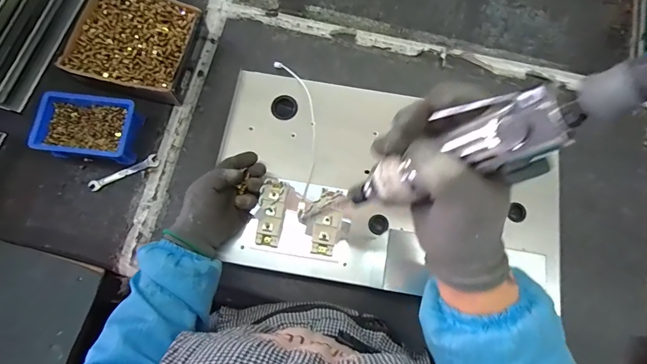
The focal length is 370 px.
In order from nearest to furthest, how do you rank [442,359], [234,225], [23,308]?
[442,359]
[234,225]
[23,308]

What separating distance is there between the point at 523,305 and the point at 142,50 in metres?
0.680

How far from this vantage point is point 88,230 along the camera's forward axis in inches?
23.80

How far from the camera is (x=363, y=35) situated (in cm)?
69.2

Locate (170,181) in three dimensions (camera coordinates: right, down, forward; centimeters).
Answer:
(-26.1, -0.1, 62.3)

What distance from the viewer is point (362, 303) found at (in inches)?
21.83

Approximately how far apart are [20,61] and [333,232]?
0.611 meters

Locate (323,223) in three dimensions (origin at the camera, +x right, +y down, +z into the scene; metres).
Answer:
(0.000, 0.058, 0.512)

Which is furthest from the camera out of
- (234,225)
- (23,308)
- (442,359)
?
(23,308)

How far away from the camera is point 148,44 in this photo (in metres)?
0.647

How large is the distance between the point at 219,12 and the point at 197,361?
2.068ft

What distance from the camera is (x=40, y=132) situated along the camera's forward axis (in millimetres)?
594

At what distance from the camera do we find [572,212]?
61.5cm

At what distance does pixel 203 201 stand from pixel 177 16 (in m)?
0.380

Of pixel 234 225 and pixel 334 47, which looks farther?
pixel 334 47

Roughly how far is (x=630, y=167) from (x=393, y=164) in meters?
0.594

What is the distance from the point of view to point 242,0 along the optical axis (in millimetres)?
712

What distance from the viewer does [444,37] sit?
690mm

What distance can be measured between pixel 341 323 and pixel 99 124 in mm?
508

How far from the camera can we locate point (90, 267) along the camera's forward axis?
59.3 centimetres

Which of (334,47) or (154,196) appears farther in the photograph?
(334,47)

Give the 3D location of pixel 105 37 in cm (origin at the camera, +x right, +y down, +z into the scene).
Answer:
(-38.4, -25.4, 64.3)

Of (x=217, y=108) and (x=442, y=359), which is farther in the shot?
(x=217, y=108)
